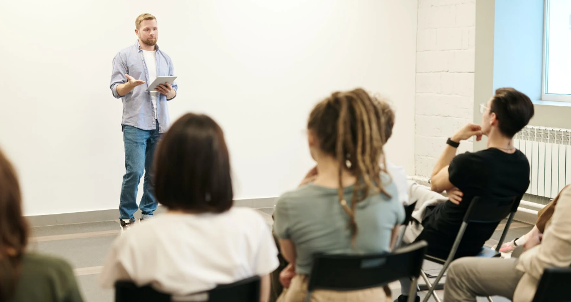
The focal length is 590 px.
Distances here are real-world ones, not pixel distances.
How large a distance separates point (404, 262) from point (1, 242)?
1066mm

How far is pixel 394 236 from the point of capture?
204 cm

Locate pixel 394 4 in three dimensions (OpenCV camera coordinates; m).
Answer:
(1.06, -1.43, 5.82)

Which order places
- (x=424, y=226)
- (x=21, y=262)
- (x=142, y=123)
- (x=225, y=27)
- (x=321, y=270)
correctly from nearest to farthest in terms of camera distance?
(x=21, y=262), (x=321, y=270), (x=424, y=226), (x=142, y=123), (x=225, y=27)

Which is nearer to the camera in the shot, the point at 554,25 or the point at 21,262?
the point at 21,262

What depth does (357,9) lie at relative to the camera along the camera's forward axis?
5684 mm

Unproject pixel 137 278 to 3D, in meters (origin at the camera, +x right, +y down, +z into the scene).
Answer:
(-0.35, 0.31, 1.43)

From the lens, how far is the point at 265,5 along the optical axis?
5273 mm

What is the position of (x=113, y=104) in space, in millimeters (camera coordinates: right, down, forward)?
(-1391, -373, 4816)

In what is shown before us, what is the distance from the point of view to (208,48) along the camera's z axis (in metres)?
5.07

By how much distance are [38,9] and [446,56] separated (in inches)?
139

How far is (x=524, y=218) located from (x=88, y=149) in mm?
3585

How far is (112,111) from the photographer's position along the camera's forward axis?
4.82 metres

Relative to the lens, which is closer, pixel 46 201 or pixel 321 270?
pixel 321 270

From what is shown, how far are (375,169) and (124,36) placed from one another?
3.52 m

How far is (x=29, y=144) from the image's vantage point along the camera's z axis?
4.62 meters

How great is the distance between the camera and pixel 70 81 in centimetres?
466

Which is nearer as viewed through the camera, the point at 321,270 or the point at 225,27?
the point at 321,270

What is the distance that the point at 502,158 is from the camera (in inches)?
97.4

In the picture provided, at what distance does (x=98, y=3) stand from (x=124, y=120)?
1079 mm

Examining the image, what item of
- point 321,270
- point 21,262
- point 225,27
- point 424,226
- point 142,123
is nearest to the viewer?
point 21,262

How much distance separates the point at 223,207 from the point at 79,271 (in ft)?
8.10

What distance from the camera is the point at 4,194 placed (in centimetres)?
119
